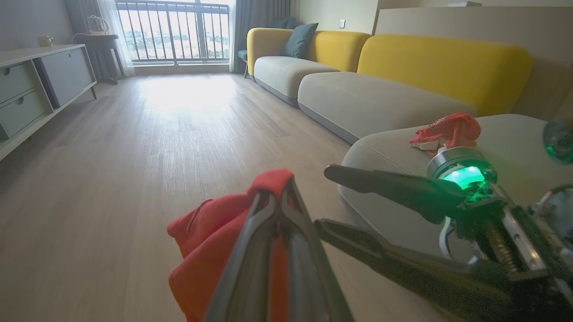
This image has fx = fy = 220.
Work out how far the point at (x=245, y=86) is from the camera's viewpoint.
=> 111.6 in
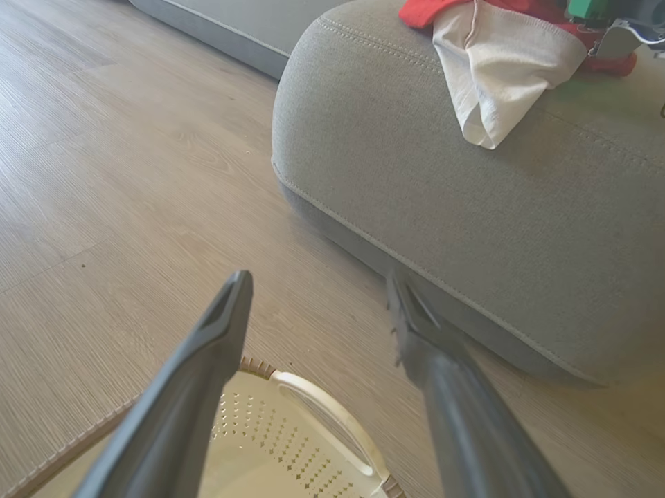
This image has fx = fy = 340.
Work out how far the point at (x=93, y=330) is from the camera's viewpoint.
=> 16.8 in
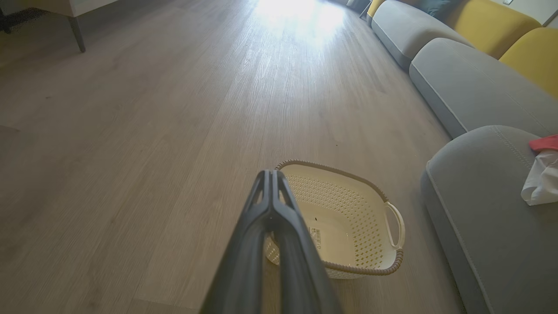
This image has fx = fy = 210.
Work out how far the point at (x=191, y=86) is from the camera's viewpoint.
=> 34.7 in
